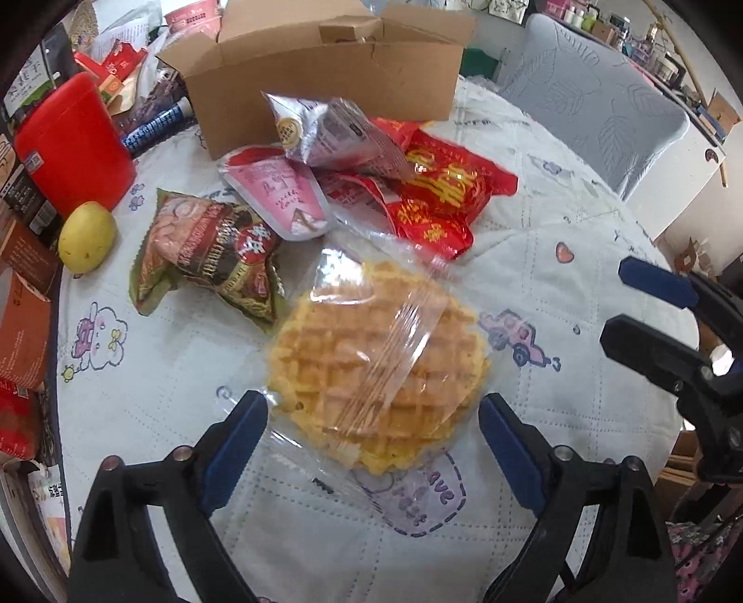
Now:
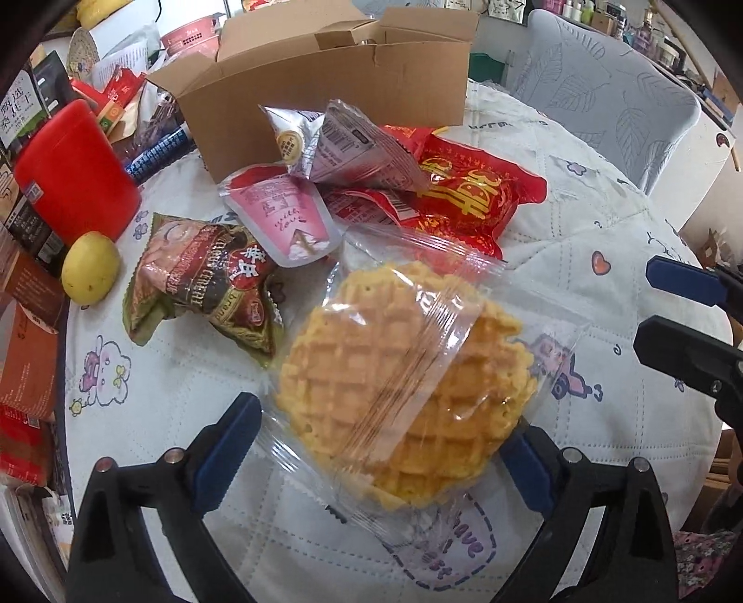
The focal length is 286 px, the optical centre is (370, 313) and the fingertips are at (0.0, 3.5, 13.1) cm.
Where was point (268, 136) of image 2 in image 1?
[267, 120]
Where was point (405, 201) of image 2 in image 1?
[390, 187]
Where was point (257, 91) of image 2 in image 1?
[260, 76]
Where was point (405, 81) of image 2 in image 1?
[399, 78]
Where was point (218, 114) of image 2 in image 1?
[222, 96]
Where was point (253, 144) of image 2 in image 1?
[250, 125]
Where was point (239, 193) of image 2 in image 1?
[238, 171]
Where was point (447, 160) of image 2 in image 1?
[430, 153]
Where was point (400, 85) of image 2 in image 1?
[394, 81]
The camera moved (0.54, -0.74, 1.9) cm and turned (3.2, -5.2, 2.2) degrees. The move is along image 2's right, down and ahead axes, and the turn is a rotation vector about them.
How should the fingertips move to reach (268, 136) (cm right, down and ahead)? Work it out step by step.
Same point in image 1: (267, 120)
Lens distortion: too large to triangulate
Depth ≈ 17.6 cm
Right of the camera ≈ -7.8 cm
Down from the camera ≈ -13.5 cm
From the fingertips = (right, down, depth) - fingertips = (-7.8, -13.5, 17.6) - (0.0, 3.5, 13.1) = (-7.8, -17.0, 4.5) cm
Is that point where the fingertips would close? no
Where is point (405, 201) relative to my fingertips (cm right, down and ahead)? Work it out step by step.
Same point in image 1: (390, 187)
Lens distortion: small
With the camera's turn undone = (390, 187) rotated by (-3.2, 5.2, -2.2) degrees = (411, 203)
Disparity in x = 411 - 405 = 6 px, too small to triangulate
Depth ≈ 14.3 cm
Right of the camera ≈ 1.9 cm
Down from the camera ≈ -6.0 cm
From the fingertips = (right, down, depth) - fingertips = (1.9, -6.0, 14.3) - (0.0, 3.5, 13.1) = (1.9, -9.5, 1.2) cm
Is that point where the fingertips would close? no
